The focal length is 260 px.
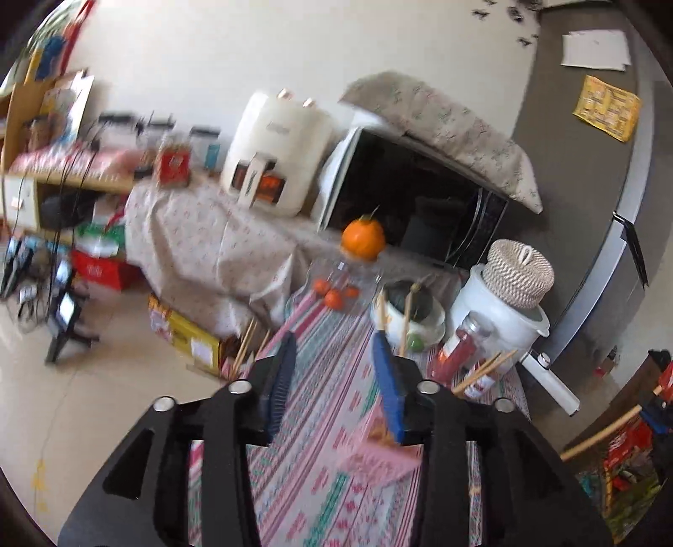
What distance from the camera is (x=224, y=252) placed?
55.8cm

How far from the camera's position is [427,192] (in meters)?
0.56

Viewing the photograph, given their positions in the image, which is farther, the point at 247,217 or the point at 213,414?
the point at 247,217

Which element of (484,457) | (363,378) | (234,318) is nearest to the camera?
(484,457)

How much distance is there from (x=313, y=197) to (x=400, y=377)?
0.65 m

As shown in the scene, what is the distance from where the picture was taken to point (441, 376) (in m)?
0.45

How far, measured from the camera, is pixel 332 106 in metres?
0.71

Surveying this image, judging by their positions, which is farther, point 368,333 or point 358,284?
point 358,284

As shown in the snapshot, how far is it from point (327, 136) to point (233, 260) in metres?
0.38

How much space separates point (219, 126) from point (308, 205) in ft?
1.39

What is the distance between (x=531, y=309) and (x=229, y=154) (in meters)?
0.81

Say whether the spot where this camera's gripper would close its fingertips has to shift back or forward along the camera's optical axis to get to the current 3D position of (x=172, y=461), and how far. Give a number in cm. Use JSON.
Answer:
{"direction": "back", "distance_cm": 8.5}

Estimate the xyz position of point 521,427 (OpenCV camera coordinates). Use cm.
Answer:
(5.5, 4.5, 5.2)

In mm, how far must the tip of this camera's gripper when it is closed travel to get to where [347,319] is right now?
404

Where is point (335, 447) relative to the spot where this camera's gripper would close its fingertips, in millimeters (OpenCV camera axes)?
(-1, 192, 155)

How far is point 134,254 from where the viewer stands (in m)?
0.53

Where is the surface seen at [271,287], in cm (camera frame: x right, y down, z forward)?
(-16.1, 3.1, 62.9)

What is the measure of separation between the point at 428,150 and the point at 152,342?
901mm

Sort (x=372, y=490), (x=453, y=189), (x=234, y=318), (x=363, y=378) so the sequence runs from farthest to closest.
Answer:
(x=234, y=318) > (x=453, y=189) > (x=363, y=378) > (x=372, y=490)

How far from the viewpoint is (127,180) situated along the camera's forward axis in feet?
1.69

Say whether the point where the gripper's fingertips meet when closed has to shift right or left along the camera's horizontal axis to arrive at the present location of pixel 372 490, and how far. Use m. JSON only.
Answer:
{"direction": "right", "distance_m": 0.046}

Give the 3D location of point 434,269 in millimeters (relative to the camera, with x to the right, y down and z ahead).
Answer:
(276, -15, 695)

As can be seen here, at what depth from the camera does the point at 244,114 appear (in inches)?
20.54

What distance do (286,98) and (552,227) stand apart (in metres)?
0.81

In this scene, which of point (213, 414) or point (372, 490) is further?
point (372, 490)

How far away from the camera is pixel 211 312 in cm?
67.8

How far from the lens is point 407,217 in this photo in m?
0.59
